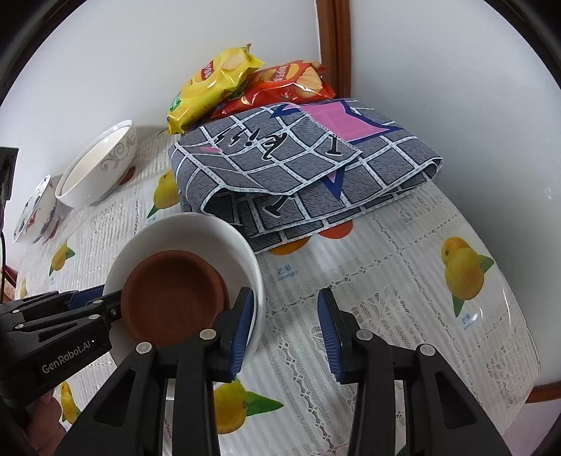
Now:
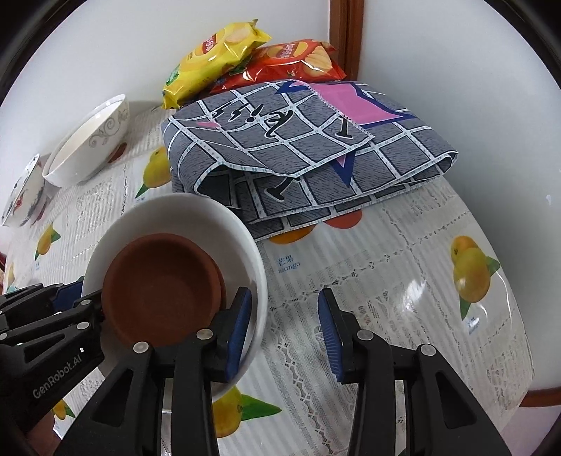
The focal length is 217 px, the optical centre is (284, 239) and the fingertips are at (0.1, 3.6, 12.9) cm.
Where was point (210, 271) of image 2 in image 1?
[215, 281]
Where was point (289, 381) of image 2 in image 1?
[290, 377]
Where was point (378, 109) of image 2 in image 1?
[365, 125]
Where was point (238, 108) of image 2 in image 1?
[237, 134]
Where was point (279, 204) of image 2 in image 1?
[276, 219]
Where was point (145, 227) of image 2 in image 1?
[157, 245]
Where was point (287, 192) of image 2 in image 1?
[283, 209]
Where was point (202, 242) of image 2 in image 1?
[208, 256]
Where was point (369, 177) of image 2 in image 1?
[358, 190]
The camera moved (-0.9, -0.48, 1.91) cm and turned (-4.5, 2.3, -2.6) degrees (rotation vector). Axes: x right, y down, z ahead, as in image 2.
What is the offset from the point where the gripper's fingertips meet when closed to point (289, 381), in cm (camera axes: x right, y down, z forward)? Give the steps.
In image 1: (290, 377)
Lens distortion: noticeable, but triangulation still works here
With the camera's turn undone = (290, 377) rotated by (4.5, -2.3, 2.6) degrees = (276, 354)
Parallax in y = 354 - 381 = -27 px
Pixels from centre = 354 - 239 = 115 px
Depth = (focal length · move down - pixels from centre · move ahead) / parallax = (217 · (-0.48) - 115 · 1.91) / (-27) = (-104.16 - 219.65) / (-27) = -323.81 / (-27) = 12.0 cm
Right of the camera ≈ 0.3 cm
Down from the camera ≈ 9.3 cm
From the fingertips = (right, down, depth) - fingertips = (0.3, 9.3, 12.0) - (0.1, 3.6, 12.9) = (0.2, 5.7, -0.9) cm
Between the fingers? no
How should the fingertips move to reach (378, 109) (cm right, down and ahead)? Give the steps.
In image 1: (365, 125)
Lens distortion: too large to triangulate
Depth by eye ≈ 18.9 cm
Right of the camera ≈ 10.1 cm
Down from the camera ≈ -14.1 cm
From the fingertips = (right, down, depth) - fingertips = (10.1, -14.1, 18.9) - (0.1, 3.6, 12.9) = (10.0, -17.7, 6.0) cm
Between the fingers? no
